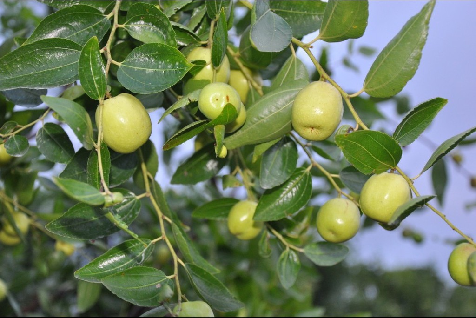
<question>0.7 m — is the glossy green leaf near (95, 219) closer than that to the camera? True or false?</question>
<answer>true</answer>
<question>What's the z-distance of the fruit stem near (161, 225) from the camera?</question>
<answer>0.379 m</answer>
